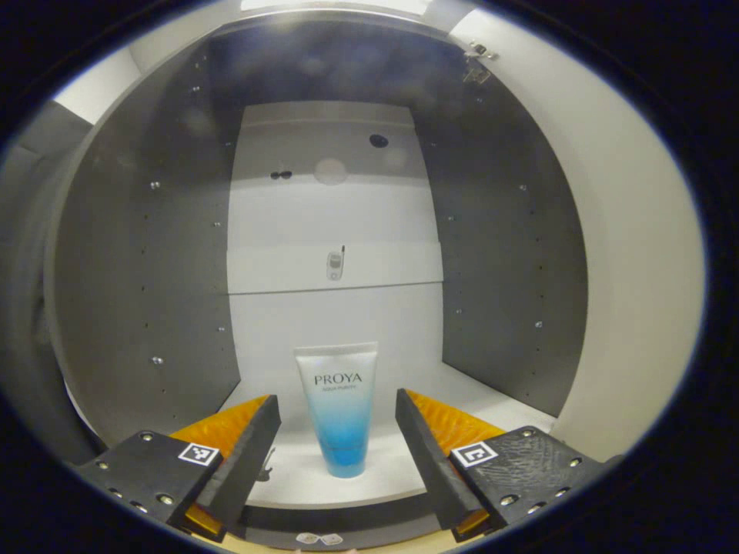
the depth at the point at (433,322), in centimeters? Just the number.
42.6
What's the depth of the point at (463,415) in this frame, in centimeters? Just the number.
10.0
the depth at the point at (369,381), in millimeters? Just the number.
144
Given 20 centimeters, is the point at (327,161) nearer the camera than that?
Nope.
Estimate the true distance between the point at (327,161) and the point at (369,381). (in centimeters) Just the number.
43.0
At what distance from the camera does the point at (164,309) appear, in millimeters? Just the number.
164
